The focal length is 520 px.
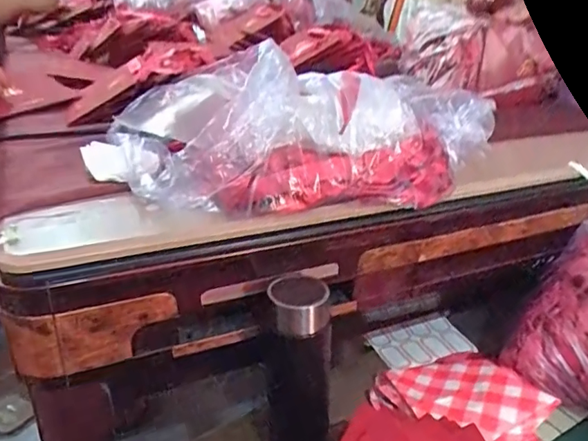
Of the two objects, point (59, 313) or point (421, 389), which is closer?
point (59, 313)

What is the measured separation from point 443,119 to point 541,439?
373 millimetres

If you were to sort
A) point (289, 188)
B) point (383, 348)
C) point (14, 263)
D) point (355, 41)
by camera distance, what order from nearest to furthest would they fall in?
1. point (14, 263)
2. point (289, 188)
3. point (383, 348)
4. point (355, 41)

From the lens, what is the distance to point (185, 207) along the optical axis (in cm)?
48.0

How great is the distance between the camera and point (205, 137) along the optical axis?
444 mm

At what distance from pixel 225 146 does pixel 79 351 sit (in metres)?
0.22

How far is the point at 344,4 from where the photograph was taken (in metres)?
1.28

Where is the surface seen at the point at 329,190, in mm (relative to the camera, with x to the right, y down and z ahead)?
(34, -28, 494)

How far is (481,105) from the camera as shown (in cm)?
53.2

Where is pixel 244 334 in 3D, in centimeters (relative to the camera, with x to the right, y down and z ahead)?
(-5.0, 11.5, 52.5)

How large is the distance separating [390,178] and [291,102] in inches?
4.76

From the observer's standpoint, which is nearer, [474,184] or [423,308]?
[474,184]

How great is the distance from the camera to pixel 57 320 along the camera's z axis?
42.5cm

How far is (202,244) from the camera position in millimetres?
466

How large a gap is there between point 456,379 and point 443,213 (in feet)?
0.68

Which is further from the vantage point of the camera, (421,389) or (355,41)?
(355,41)

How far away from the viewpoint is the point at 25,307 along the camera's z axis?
1.363 feet

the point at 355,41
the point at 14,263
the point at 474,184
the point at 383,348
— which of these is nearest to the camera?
the point at 14,263

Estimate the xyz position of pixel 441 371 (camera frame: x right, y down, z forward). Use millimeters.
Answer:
(181, 186, 646)

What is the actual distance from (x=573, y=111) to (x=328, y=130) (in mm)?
588

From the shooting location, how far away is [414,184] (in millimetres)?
530

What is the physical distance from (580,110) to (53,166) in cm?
81.9

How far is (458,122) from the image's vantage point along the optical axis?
509 millimetres
